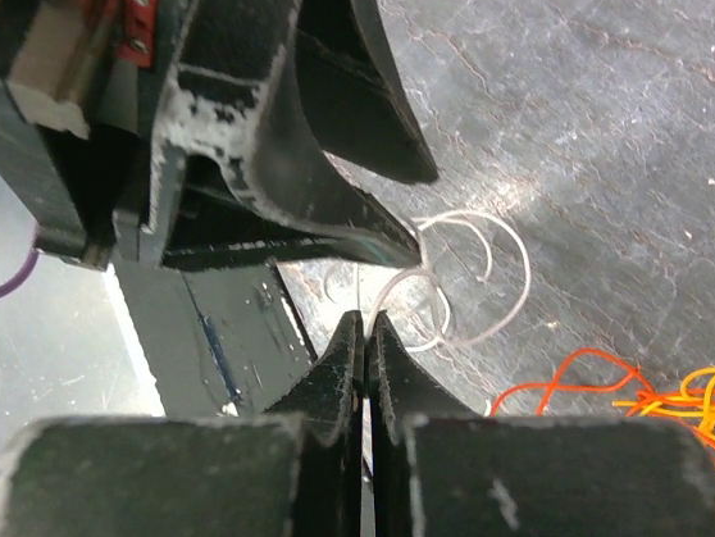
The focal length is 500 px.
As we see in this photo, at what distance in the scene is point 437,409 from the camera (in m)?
0.080

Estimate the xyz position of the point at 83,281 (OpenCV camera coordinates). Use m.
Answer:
(-0.205, 0.010, 0.380)

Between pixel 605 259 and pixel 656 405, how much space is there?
69 millimetres

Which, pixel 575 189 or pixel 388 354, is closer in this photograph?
pixel 388 354

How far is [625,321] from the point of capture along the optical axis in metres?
0.230

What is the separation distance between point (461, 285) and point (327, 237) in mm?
143

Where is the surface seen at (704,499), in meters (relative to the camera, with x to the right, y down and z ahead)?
(0.022, 0.014, 0.030)

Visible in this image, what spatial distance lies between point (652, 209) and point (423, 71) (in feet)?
0.468

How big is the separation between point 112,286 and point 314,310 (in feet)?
0.545

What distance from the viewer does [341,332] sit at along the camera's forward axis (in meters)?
0.125

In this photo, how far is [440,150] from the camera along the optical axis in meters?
0.275

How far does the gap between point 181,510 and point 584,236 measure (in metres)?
0.244

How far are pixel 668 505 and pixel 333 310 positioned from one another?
0.265 m

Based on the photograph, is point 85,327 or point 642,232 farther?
point 85,327

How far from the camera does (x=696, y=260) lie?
220 millimetres

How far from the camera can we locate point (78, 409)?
14.52 inches

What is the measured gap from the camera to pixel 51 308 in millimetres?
392

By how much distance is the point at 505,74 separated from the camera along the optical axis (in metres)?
0.263

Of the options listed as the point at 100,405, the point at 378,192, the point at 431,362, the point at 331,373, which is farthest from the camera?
the point at 100,405

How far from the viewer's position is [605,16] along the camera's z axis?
0.803 feet

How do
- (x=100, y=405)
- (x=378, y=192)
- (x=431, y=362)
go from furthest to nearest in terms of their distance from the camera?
(x=100, y=405)
(x=378, y=192)
(x=431, y=362)

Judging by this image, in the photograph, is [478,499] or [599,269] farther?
[599,269]

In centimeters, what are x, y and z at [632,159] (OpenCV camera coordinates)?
(13.2, -5.2, 23.4)
